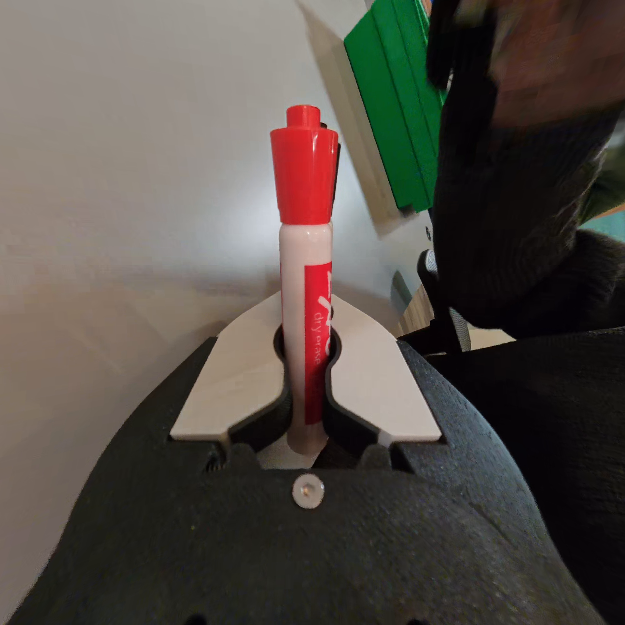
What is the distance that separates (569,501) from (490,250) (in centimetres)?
17.9

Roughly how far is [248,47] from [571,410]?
37.9 centimetres

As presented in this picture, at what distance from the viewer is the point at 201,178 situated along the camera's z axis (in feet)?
0.51

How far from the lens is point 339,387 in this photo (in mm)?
76

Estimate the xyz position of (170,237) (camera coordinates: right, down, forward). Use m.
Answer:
(-0.072, -0.038, 0.133)

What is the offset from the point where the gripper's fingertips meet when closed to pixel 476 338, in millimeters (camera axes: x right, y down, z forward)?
(573, 100, 771)

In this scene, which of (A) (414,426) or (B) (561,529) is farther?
(B) (561,529)

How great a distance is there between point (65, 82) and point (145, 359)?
122 millimetres

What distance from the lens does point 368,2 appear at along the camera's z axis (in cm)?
145.8

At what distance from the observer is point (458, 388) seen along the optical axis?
0.25 meters

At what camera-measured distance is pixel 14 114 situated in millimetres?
96

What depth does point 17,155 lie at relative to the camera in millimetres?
95

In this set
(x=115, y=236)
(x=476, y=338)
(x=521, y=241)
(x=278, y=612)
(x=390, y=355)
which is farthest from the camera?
(x=476, y=338)

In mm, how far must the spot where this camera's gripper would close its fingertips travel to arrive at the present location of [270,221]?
83

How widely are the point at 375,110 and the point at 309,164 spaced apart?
457 millimetres

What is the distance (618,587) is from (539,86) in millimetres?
254

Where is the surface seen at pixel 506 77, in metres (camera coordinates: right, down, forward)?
(0.090, -0.109, 0.121)

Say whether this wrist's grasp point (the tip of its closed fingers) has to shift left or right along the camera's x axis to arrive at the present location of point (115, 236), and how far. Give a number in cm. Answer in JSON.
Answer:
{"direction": "left", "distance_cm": 8.4}

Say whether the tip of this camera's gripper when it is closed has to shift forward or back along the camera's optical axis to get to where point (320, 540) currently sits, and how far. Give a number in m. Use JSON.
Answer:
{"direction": "back", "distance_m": 0.101}

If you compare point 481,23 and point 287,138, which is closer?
point 287,138

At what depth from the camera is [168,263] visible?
130 millimetres

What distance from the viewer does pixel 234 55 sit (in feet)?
0.65

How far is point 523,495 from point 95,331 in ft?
0.46

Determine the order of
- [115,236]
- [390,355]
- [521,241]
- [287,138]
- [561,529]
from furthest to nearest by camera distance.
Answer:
[521,241], [561,529], [115,236], [390,355], [287,138]

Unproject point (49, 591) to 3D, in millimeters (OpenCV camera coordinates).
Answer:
(-42, 44, 42)

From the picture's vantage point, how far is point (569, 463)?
6.97 inches

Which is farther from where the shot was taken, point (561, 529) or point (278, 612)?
point (561, 529)
